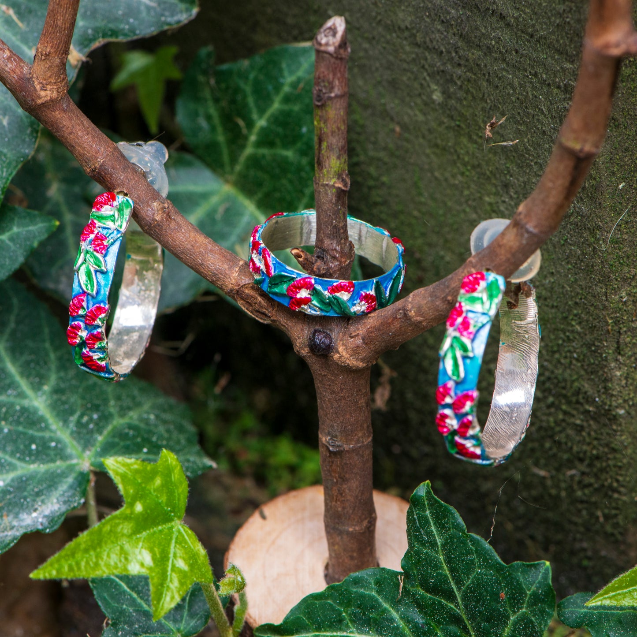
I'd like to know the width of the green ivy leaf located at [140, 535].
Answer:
1.9 centimeters
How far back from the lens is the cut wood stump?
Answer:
15.3 centimeters
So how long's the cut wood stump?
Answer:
3.1 centimeters
